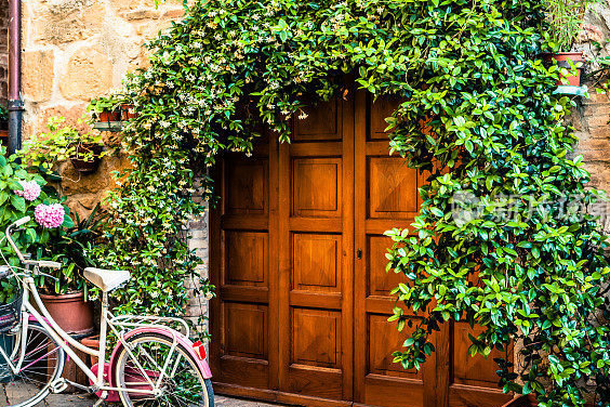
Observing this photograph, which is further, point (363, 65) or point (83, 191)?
point (83, 191)

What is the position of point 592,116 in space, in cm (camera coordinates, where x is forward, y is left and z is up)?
(381, -144, 44)

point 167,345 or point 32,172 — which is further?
point 32,172

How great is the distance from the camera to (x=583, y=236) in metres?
3.52

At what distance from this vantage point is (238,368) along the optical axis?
16.1 ft

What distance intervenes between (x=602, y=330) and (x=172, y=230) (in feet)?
8.00

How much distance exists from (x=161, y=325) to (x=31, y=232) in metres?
1.12

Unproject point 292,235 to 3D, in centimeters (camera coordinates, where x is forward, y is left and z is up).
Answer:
(473, 8, -20)

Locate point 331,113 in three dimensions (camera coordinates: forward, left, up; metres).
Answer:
(4.58, -0.16, 0.56)

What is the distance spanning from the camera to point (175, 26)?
4.55 meters

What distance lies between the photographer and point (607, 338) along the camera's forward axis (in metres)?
3.66

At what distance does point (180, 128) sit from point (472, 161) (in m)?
1.78

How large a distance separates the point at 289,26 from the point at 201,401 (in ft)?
7.39

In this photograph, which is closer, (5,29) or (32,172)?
(32,172)

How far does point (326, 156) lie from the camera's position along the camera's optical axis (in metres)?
4.61

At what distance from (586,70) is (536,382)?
157 cm

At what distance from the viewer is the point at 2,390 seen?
4.76 m

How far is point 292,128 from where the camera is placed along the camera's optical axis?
15.4 feet

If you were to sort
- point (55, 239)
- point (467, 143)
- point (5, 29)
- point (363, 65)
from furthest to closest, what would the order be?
1. point (5, 29)
2. point (55, 239)
3. point (363, 65)
4. point (467, 143)

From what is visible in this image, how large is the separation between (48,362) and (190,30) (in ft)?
7.59

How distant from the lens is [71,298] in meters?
4.76

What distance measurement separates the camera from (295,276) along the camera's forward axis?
4.72 m

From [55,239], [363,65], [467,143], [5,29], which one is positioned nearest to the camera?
[467,143]
